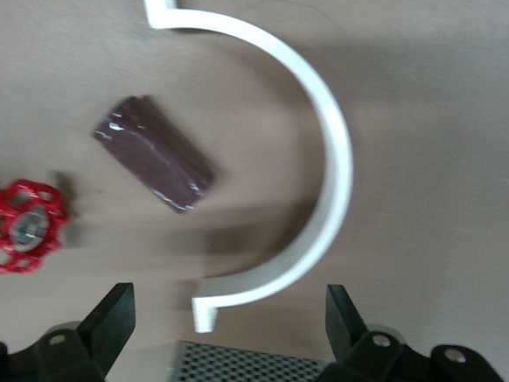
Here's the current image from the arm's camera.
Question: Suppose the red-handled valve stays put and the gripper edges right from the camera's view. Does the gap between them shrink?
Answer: no

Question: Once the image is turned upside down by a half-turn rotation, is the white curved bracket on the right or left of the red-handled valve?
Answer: left

